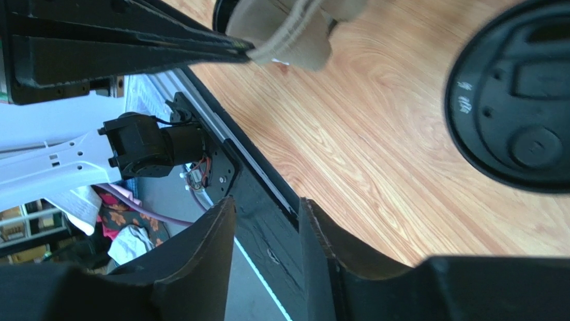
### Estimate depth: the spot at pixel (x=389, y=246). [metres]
Around 0.333 metres.

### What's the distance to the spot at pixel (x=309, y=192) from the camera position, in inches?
15.7 inches or so.

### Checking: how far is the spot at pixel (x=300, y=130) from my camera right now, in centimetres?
Its depth is about 39.2 centimetres.

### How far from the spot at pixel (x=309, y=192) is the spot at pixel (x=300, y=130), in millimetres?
Roughly 74 millimetres in a straight line.

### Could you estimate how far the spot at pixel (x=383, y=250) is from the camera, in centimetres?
About 33.9 centimetres.

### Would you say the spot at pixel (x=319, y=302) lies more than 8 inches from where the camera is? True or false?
False

